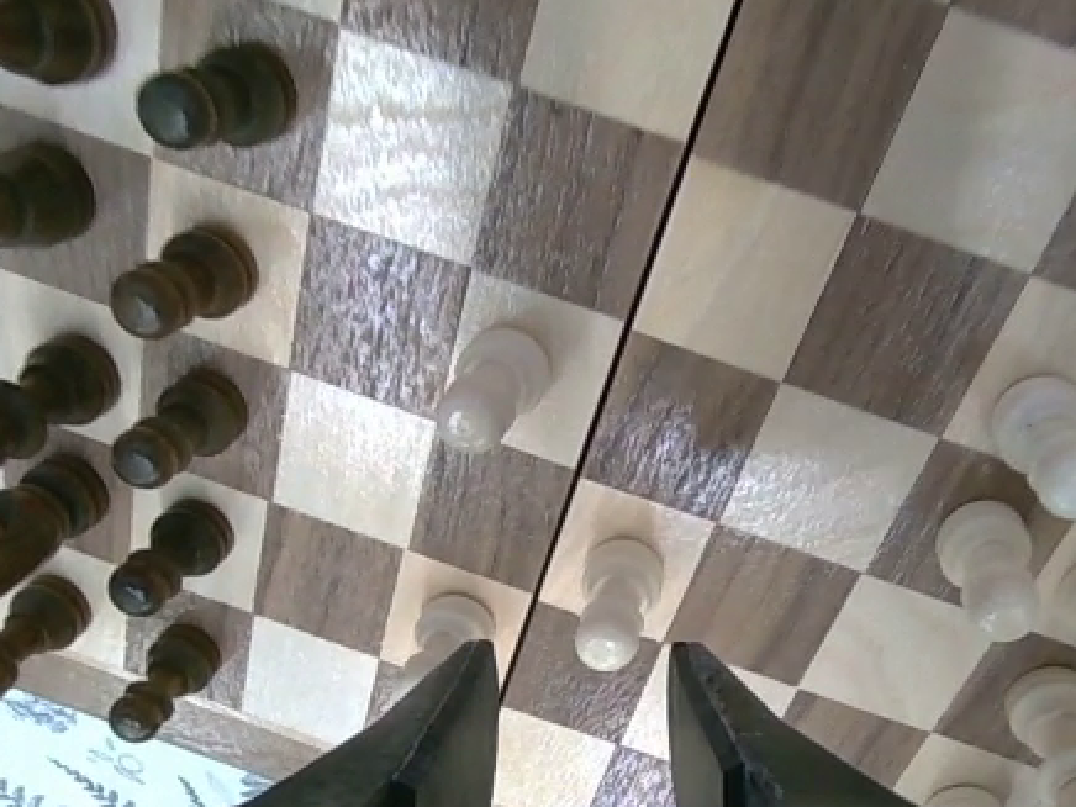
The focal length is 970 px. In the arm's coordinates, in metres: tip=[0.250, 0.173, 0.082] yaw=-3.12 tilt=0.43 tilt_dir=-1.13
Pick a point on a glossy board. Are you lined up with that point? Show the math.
Glossy board: pixel (776, 312)
Spot straight below the gripper: (620, 540)
Error right in the image ≈ 0.026 m
Error up in the image ≈ 0.044 m
Image right, in the arm's axes = (cos(yaw), sin(yaw)) = (cos(-3.12), sin(-3.12)) = (-1.000, -0.022)
Image up, in the arm's axes = (-sin(yaw), cos(yaw)) = (0.022, -1.000)
Move = error right × image right + error up × image up = 0.026 × (-1.000, -0.022) + 0.044 × (0.022, -1.000) = (-0.025, -0.045) m
New position = tip + move = (0.250, 0.173) + (-0.025, -0.045) = (0.225, 0.128) m
Length of the move = √((-0.025)² + (-0.045)²) = 0.051 m
Lined up (within 0.02 m)? 0.051 ≥ 0.02, so no
